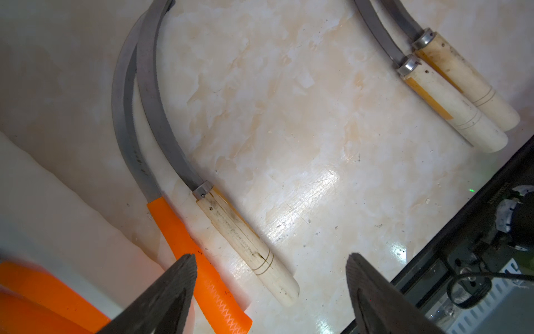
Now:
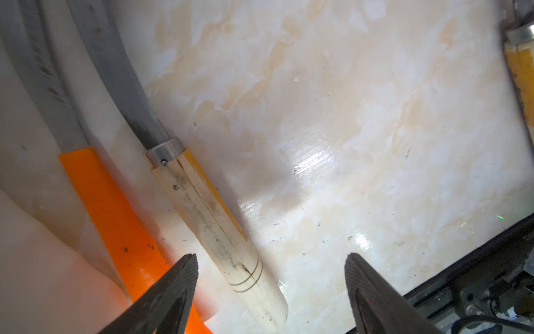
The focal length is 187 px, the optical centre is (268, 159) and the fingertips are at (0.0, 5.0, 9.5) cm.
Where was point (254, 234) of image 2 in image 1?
[265, 236]
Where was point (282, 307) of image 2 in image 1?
[294, 285]
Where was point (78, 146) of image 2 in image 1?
[156, 197]
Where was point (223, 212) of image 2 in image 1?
[240, 220]
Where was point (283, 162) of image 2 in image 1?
[274, 182]
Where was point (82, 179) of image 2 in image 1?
[160, 215]
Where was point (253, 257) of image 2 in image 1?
[265, 248]
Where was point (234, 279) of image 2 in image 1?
[255, 264]
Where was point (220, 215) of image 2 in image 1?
[238, 222]
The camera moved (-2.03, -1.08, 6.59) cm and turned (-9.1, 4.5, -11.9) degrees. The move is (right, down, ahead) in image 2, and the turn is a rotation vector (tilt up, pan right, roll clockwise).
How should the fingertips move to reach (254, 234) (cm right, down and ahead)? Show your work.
In image 1: (265, 236)
Lens distortion: small
Without the rotation = (265, 236) rotated by (9.1, -4.5, 11.9) degrees = (239, 200)
Parallax in y = 200 - 234 = -34 px
Pixels from centre = 200 - 159 = 41 px
Depth = (focal length × move down - pixels from centre × move ahead) / parallax = (187 × (-1.08) - 41 × 6.59) / (-34) = (-201.96 - 270.19) / (-34) = -472.15 / (-34) = 13.9 cm
Right of the camera ≈ -1.1 cm
Down from the camera ≈ 5.3 cm
From the fingertips = (right, down, depth) - fingertips = (-1.1, 5.3, 13.9) - (0.0, 5.0, 9.5) = (-1.1, 0.3, 4.4) cm
Is that point where the fingertips would close? no
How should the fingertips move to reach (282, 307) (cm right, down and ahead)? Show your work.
In image 1: (294, 285)
Lens distortion: small
Without the rotation = (294, 285) rotated by (9.1, -4.5, 11.9) degrees = (256, 246)
Parallax in y = 246 - 307 = -61 px
Pixels from centre = 246 - 159 = 87 px
Depth = (focal length × move down - pixels from centre × move ahead) / parallax = (187 × (-1.08) - 87 × 6.59) / (-61) = (-201.96 - 573.33) / (-61) = -775.29 / (-61) = 12.7 cm
Right of the camera ≈ 0.9 cm
Down from the camera ≈ 9.4 cm
From the fingertips = (right, down, depth) - fingertips = (0.9, 9.4, 12.7) - (0.0, 5.0, 9.5) = (0.9, 4.4, 3.2) cm
Is that point where the fingertips would close? no
